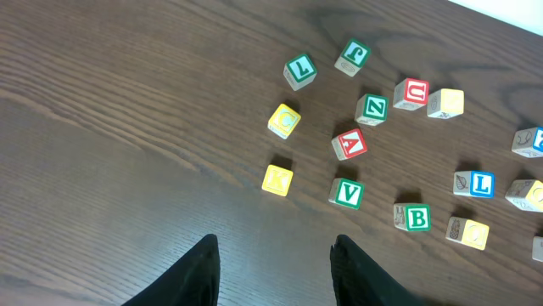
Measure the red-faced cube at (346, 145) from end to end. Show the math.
Real size ≈ 3.8 cm
Edges: (334, 150), (363, 139)
Size in the image = √((363 − 334)² + (150 − 139)²) = 31 px
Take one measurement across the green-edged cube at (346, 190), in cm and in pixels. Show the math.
Real size ≈ 3.0 cm
Edges: (343, 205), (350, 180)
Size in the image = √((350 − 343)² + (205 − 180)²) = 26 px
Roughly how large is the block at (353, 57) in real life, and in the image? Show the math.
Real size ≈ 4.1 cm
Edges: (344, 72), (362, 44)
Size in the image = √((362 − 344)² + (72 − 44)²) = 33 px
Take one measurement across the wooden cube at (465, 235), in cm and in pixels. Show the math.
Real size ≈ 3.1 cm
Edges: (463, 244), (471, 220)
Size in the image = √((471 − 463)² + (244 − 220)²) = 25 px
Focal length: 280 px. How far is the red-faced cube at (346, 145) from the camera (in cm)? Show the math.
Distance = focal length × real size ÷ size in the image = 280 × 3.8 ÷ 31 = 34.3 cm
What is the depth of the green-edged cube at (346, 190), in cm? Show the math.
Distance = focal length × real size ÷ size in the image = 280 × 3.0 ÷ 26 = 32.3 cm
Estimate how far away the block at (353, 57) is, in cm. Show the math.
Distance = focal length × real size ÷ size in the image = 280 × 4.1 ÷ 33 = 34.8 cm
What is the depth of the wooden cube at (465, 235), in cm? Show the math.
Distance = focal length × real size ÷ size in the image = 280 × 3.1 ÷ 25 = 34.7 cm
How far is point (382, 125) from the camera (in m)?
0.37
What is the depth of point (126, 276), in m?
0.33
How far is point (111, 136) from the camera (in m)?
0.35
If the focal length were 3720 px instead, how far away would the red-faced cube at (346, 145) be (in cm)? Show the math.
Distance = focal length × real size ÷ size in the image = 3720 × 3.8 ÷ 31 = 456.0 cm
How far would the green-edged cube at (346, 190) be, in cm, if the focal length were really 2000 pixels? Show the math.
Distance = focal length × real size ÷ size in the image = 2000 × 3.0 ÷ 26 = 230.8 cm
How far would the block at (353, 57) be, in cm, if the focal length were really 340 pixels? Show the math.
Distance = focal length × real size ÷ size in the image = 340 × 4.1 ÷ 33 = 42.2 cm
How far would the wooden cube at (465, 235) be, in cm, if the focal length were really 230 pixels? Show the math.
Distance = focal length × real size ÷ size in the image = 230 × 3.1 ÷ 25 = 28.5 cm
